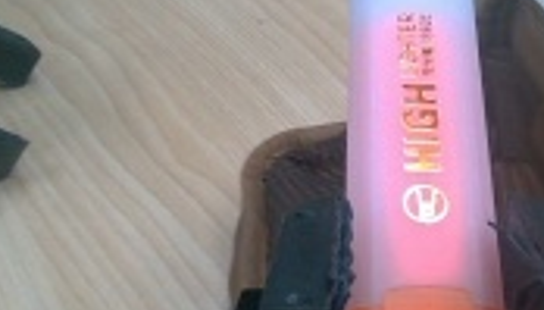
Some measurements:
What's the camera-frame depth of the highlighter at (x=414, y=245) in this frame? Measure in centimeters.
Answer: 9.3 cm.
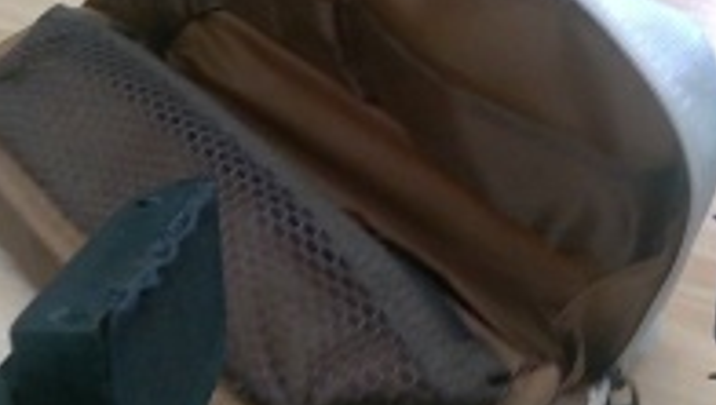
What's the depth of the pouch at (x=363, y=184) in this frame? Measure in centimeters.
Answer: 26.4 cm.
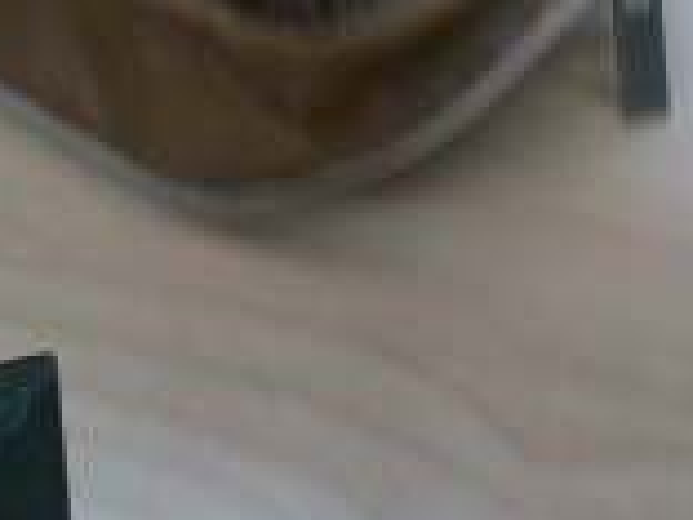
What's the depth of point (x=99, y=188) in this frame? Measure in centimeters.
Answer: 20.5 cm.
